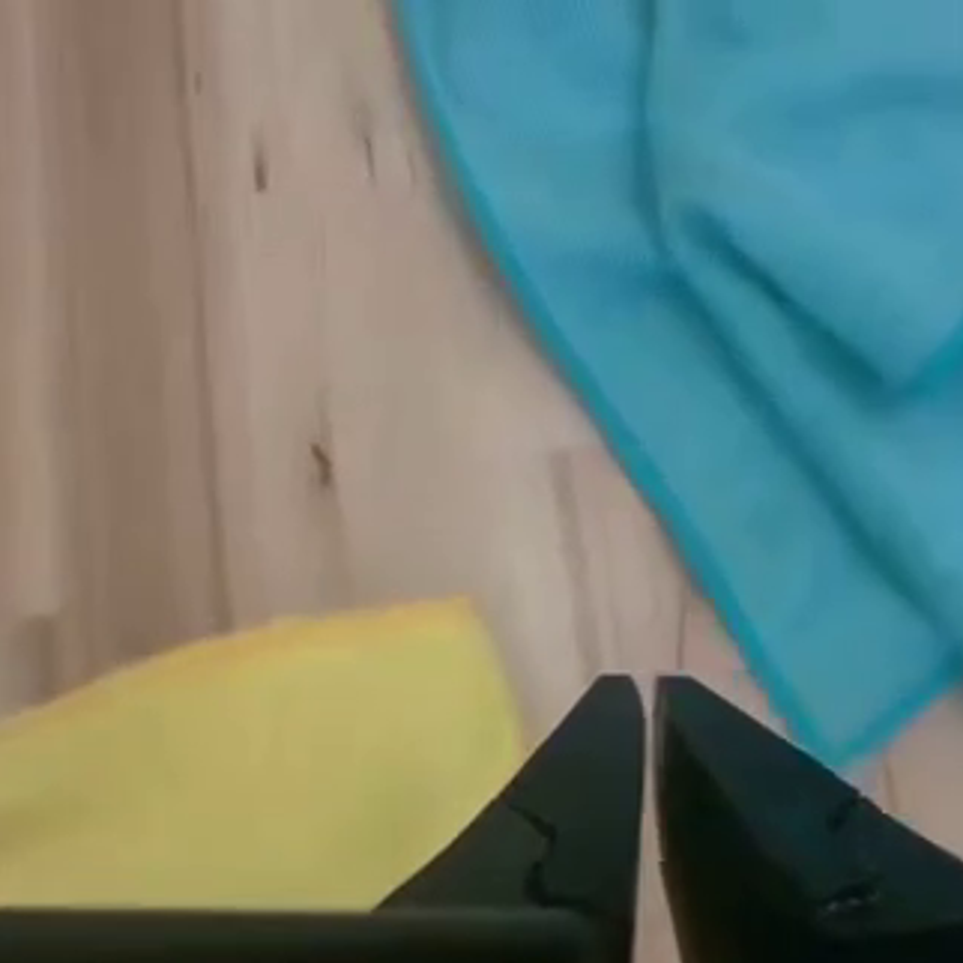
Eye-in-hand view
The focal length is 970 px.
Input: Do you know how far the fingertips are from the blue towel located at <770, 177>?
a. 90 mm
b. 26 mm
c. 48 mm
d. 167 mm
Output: d
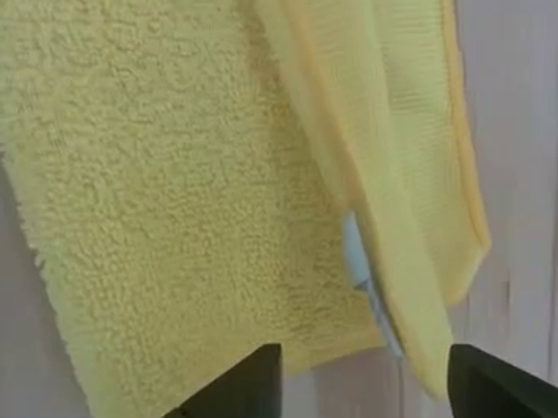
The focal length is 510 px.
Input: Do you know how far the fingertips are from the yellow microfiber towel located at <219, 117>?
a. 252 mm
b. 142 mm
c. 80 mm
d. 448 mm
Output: c
